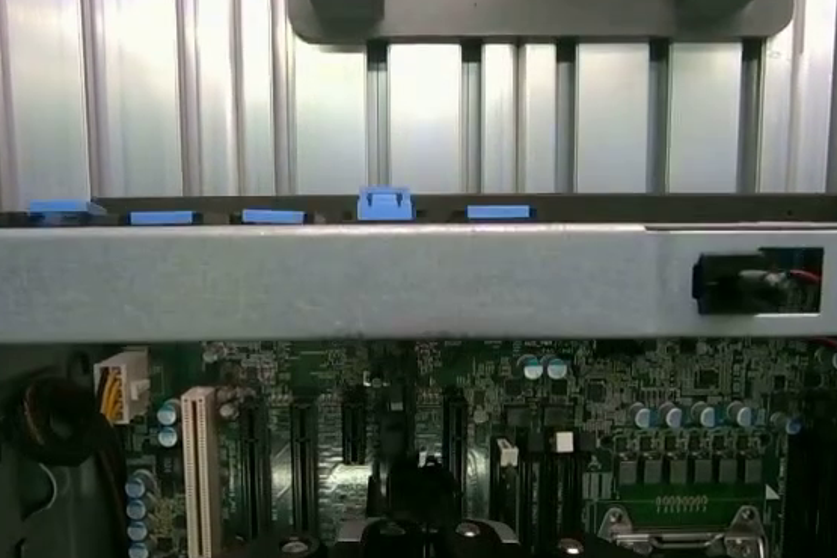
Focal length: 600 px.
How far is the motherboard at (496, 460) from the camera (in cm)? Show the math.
Actual size ≈ 27.3 cm
Edges: (124, 447), (785, 471)
Apparent size = √((785 − 124)² + (471 − 447)²) = 661 px
Depth = focal length × actual size ÷ apparent size = 600 × 27.3 ÷ 661 = 24.8 cm
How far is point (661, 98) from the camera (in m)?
0.252
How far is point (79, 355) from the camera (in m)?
0.223
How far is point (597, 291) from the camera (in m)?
0.087
